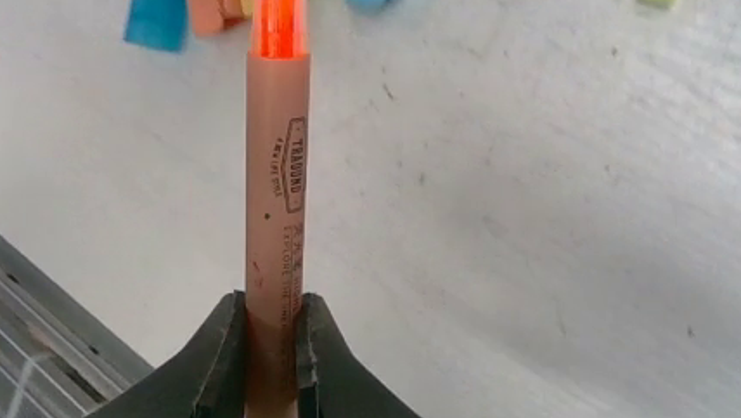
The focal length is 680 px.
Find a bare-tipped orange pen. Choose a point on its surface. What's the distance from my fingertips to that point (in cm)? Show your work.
Where the fingertips would meet: pixel (274, 313), depth ≈ 14.9 cm
Bare-tipped orange pen: pixel (277, 158), depth ≈ 12.1 cm
Ahead = object depth - fingertip depth = 12.1 - 14.9 = -2.8 cm
Right of the fingertips ≈ 0.2 cm
Down from the fingertips ≈ -3.0 cm
Distance = sqrt(ahead^2 + right^2 + down^2) = sqrt((-2.8)^2 + 0.2^2 + (-3.0)^2) = 4.1 cm
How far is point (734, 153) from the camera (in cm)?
19.1
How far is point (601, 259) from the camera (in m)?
0.211
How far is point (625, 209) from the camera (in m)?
0.206
